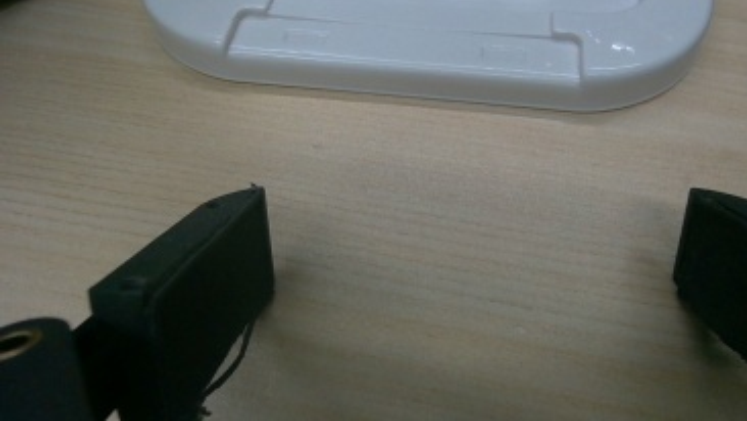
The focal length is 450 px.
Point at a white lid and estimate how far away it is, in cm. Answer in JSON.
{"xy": [429, 15], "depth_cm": 12.9}
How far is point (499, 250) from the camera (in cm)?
10.3
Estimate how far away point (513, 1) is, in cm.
13.3
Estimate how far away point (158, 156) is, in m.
0.116
